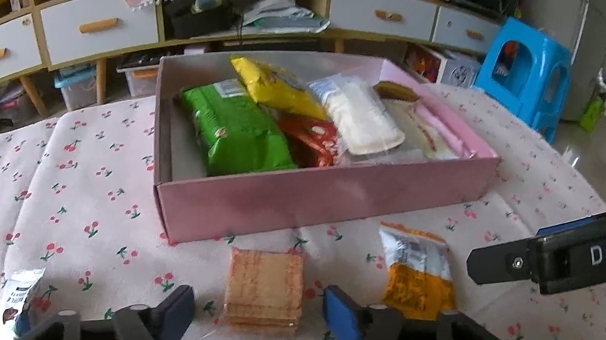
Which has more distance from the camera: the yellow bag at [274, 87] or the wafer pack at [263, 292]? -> the yellow bag
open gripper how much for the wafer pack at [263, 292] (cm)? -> 3.5 centimeters
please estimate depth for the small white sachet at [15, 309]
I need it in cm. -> 13.0 centimeters
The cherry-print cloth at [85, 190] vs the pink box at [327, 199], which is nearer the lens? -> the pink box
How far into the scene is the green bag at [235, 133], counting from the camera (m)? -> 0.190 meters
